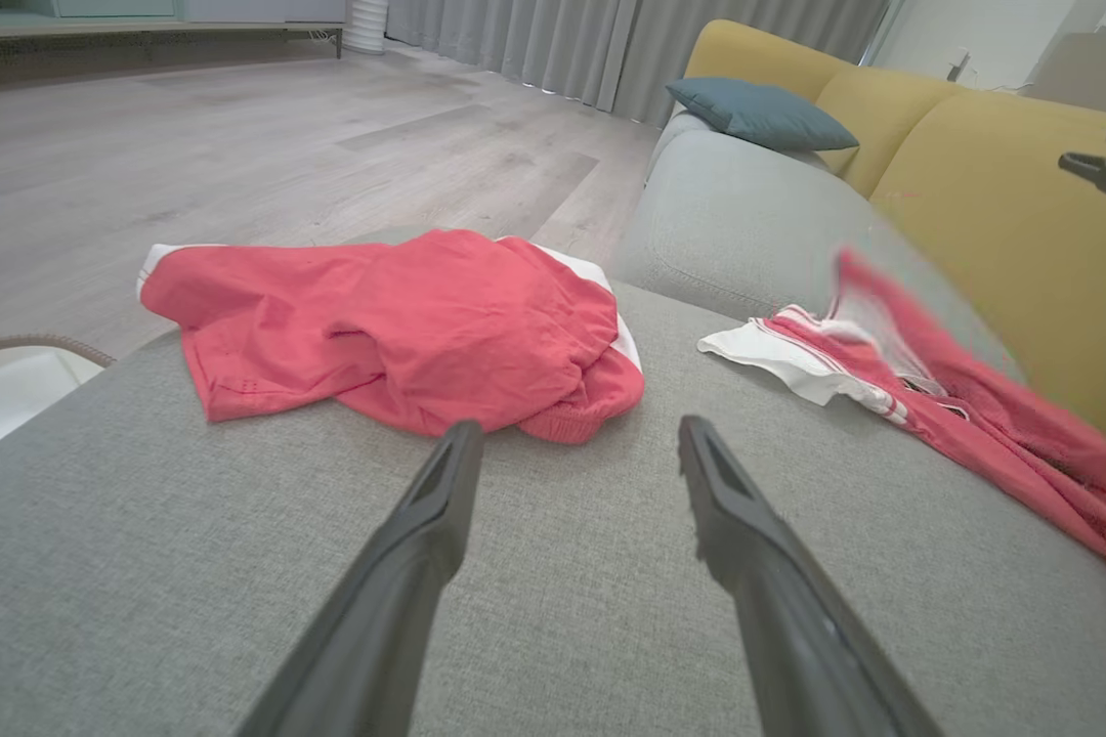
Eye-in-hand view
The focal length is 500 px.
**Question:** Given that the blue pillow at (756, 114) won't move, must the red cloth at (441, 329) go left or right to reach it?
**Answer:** Right

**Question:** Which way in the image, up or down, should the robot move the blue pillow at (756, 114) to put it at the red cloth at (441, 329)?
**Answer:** Down

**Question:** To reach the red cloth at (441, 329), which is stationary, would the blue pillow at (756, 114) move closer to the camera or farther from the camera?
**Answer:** Closer

